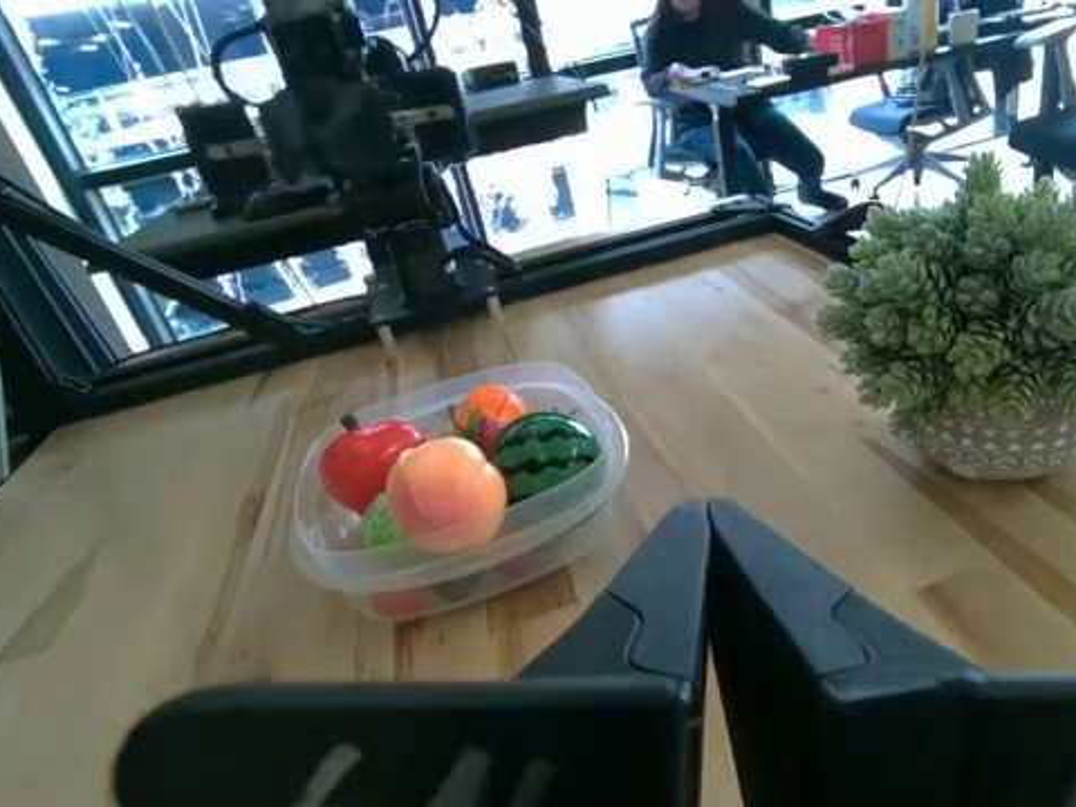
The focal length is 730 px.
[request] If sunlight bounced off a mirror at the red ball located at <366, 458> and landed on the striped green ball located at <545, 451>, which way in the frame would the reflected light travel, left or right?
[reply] right
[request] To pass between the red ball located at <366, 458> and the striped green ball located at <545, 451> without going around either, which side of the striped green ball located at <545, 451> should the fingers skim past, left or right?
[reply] left
